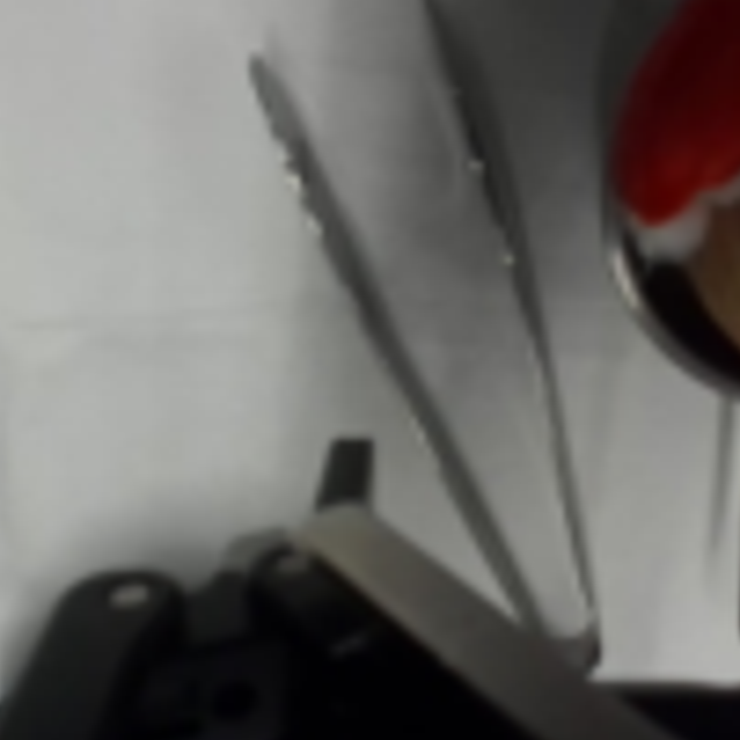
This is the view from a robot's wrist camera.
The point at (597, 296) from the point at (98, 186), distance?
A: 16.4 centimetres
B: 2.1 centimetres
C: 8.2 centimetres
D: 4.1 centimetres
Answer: A
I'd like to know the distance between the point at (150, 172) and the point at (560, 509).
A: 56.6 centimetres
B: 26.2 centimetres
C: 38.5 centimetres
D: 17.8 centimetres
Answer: D
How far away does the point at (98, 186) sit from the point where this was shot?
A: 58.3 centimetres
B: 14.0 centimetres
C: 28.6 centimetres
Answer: C
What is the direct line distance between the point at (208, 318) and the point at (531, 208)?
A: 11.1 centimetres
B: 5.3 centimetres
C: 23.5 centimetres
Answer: A
